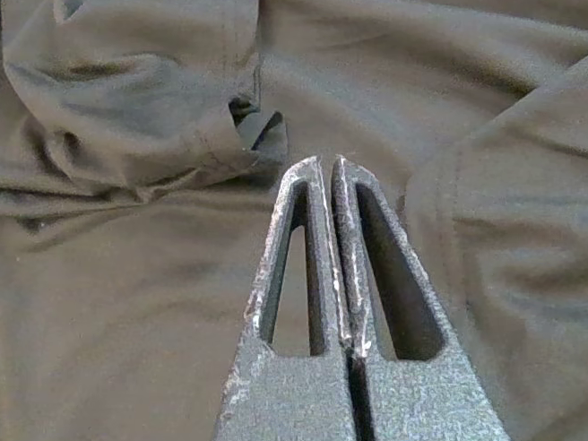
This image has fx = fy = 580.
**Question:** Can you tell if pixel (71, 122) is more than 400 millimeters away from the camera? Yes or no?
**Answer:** no

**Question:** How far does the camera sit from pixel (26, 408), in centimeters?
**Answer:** 25.1 centimeters

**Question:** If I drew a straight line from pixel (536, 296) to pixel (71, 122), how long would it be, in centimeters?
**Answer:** 20.7 centimeters

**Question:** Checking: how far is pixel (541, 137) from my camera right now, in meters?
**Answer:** 0.222 meters

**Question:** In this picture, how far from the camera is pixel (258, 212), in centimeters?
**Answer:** 25.3 centimeters

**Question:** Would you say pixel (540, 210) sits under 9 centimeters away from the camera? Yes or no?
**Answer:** no

